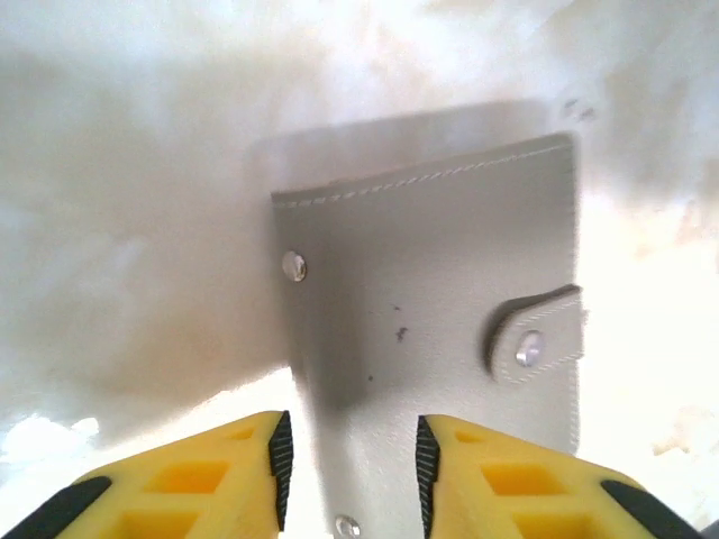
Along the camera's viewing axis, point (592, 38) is 12.9 cm out.
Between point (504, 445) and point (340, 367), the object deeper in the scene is point (340, 367).
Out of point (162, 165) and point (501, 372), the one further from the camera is point (501, 372).
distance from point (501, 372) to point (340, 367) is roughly 4.5 cm
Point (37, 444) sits 9.2 cm from the camera.
